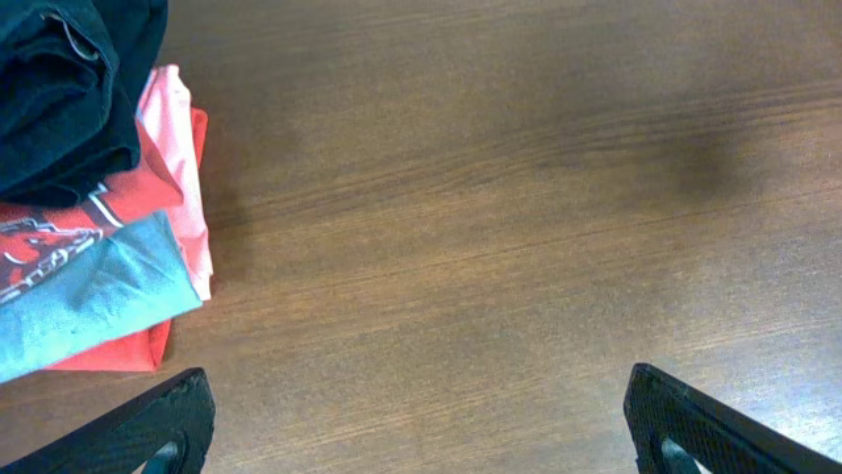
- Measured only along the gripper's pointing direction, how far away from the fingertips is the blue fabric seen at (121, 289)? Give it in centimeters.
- 16.1 centimetres.
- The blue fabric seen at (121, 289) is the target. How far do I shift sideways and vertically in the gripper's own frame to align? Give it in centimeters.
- Left by 19.5 centimetres, down by 7.9 centimetres.
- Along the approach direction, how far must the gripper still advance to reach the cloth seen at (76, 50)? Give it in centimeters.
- 15.5 centimetres.
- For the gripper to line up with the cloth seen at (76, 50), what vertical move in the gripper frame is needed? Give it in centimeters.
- Up by 6.3 centimetres.
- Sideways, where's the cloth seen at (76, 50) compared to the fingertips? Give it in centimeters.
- Left by 16.8 centimetres.
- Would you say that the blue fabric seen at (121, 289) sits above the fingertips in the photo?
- Yes.
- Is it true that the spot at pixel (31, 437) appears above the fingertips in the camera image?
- No.
